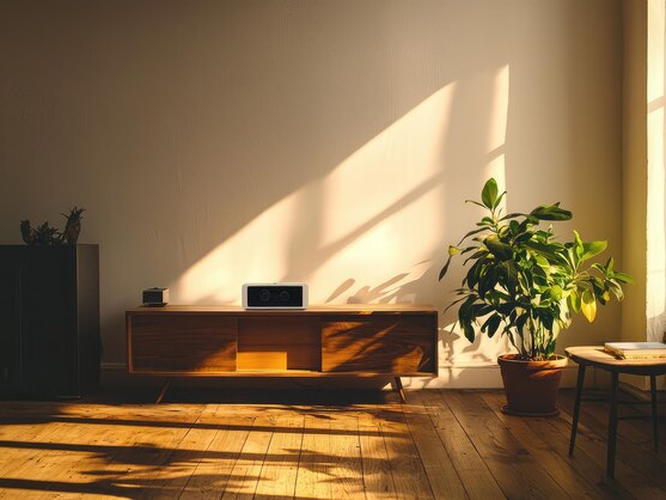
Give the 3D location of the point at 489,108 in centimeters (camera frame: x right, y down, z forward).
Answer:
(89, -81, 433)

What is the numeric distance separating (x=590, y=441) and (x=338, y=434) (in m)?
1.09

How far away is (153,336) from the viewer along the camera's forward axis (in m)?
4.05

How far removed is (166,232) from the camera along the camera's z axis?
4.40 meters

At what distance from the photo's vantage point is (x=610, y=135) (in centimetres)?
430

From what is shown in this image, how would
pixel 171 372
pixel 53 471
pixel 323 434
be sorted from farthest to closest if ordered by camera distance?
pixel 171 372 → pixel 323 434 → pixel 53 471

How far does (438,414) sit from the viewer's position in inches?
149

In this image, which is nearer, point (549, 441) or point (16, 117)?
point (549, 441)

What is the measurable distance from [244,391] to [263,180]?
1.22m

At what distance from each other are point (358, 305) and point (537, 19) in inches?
75.8

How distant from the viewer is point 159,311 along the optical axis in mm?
4003

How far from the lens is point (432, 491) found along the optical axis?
8.69 feet

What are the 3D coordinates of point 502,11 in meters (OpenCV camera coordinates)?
(0.97, -1.36, 4.33)

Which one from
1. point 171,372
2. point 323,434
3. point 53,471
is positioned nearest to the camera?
point 53,471

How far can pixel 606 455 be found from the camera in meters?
3.04

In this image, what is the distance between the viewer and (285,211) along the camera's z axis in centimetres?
438

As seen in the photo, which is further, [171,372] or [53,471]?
[171,372]

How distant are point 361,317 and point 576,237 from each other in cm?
117

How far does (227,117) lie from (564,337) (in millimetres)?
2316

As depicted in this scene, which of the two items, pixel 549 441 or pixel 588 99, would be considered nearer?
pixel 549 441

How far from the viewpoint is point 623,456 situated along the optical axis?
3019mm

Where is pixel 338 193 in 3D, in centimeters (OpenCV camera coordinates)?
(3, -33, 437)

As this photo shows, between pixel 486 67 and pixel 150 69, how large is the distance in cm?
194
